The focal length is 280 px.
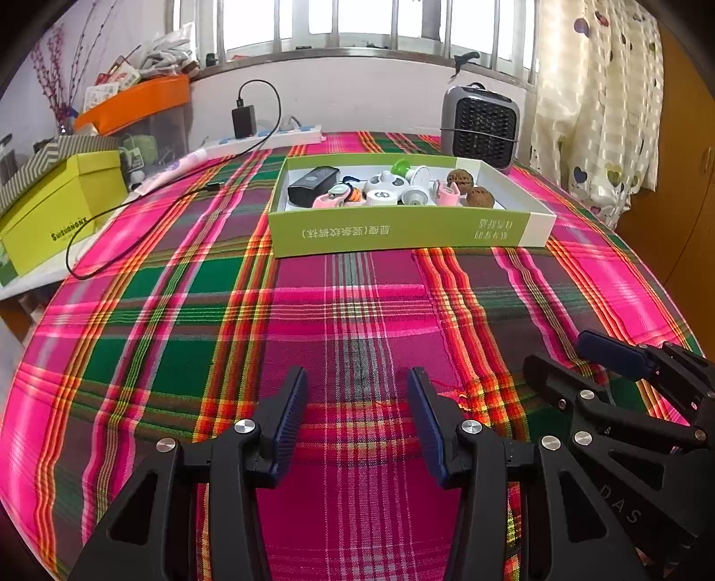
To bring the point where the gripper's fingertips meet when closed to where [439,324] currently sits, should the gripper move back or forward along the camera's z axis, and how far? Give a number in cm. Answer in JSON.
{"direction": "forward", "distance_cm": 2.1}

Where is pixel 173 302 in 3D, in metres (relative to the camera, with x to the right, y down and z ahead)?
(-0.129, -0.001, 0.162)

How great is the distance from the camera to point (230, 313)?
0.155 meters

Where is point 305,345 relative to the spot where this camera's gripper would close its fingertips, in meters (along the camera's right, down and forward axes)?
(-0.027, -0.013, 0.010)

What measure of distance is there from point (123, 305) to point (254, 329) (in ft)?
0.419

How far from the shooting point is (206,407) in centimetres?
11.3

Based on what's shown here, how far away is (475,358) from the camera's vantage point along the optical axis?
13.5 cm

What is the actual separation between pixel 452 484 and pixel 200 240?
0.251m

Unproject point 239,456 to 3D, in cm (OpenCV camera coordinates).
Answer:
(-3.2, 4.1, 6.2)

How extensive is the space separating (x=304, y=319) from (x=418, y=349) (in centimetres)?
6.5

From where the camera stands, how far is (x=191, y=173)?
0.371 m

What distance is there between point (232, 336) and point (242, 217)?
144 mm

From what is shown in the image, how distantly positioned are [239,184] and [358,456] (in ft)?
1.087

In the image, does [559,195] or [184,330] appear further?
[559,195]

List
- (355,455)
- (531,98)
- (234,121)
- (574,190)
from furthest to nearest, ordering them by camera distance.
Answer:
(574,190) > (531,98) > (234,121) > (355,455)

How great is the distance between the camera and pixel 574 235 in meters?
0.243

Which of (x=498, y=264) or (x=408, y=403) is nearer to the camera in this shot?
(x=408, y=403)

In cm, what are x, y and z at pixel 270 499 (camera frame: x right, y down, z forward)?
(-3.5, 7.8, 8.6)

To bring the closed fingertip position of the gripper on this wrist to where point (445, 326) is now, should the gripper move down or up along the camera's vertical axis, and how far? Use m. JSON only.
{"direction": "up", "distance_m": 0.022}

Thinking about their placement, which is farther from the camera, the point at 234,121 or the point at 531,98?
the point at 531,98

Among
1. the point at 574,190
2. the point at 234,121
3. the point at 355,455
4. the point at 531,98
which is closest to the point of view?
the point at 355,455

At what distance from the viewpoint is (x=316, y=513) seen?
8.3 cm

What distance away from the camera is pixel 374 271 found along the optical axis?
184mm

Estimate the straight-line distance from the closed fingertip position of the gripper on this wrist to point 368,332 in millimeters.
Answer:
27

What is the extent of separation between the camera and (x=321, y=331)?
147mm

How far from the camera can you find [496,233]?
0.642 ft

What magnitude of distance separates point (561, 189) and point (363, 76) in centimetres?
50.4
